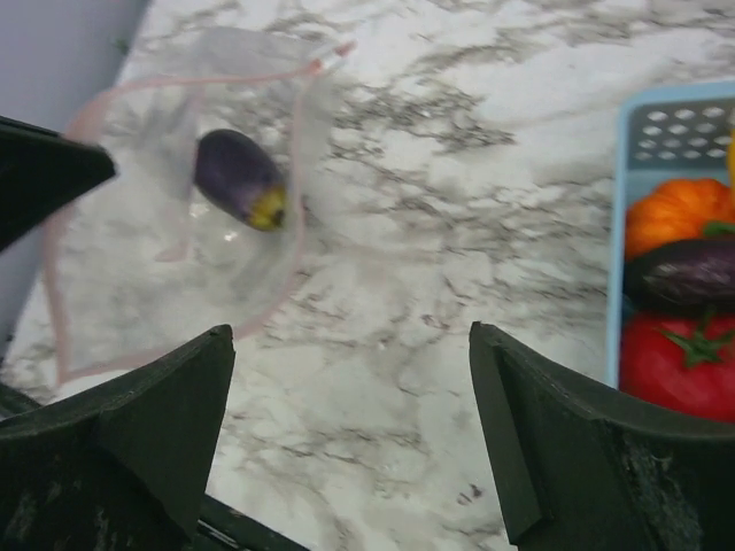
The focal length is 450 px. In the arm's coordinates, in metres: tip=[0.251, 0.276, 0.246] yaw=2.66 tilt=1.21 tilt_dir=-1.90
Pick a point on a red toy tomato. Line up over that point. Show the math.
Red toy tomato: pixel (678, 362)
Spot straight below the gripper: (472, 387)
Error right in the picture ~ 0.127 m
Error up in the picture ~ 0.004 m
Picture right, in the arm's axes = (cos(yaw), sin(yaw)) = (cos(2.66), sin(2.66)) = (-0.886, 0.463)
Picture up, in the arm's axes = (-sin(yaw), cos(yaw)) = (-0.463, -0.886)
Move = error right * picture right + error up * picture up = 0.127 * (-0.886, 0.463) + 0.004 * (-0.463, -0.886) = (-0.114, 0.055) m
Target = tip + move = (0.251, 0.276) + (-0.114, 0.055) = (0.137, 0.331) m
Distance to move = sqrt((-0.114)**2 + 0.055**2) = 0.127 m
Lined up to begin with (within 0.02 m)? 0.127 >= 0.02, so no
